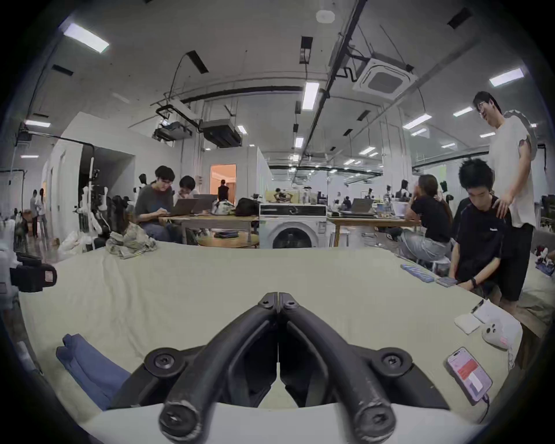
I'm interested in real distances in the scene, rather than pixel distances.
The straight-line distance between the spot at pixel 174,142 and the spot at pixel 286,281 is 6.96 metres.
The segment joining the spot at pixel 197,234 and the spot at pixel 260,103 has a length of 6.00 metres.
Relative to the camera, the spot at pixel 174,142 sits at a depth of 5.14 metres.
Between the spot at pixel 197,234 and the spot at pixel 260,103, the one that lies farther from the camera is the spot at pixel 260,103.
From where the picture was taken, the spot at pixel 160,169 is about 1.46 metres away.
